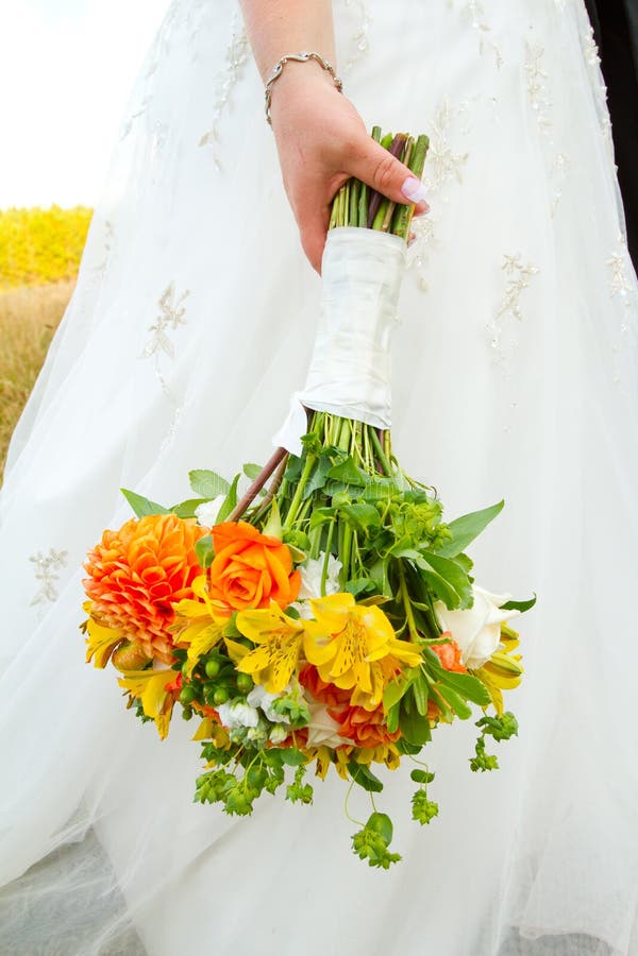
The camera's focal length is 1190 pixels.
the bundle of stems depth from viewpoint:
77.1 cm.
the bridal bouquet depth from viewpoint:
68.7 cm.
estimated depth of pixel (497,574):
89.8 cm.
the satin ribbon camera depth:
79.7 cm.
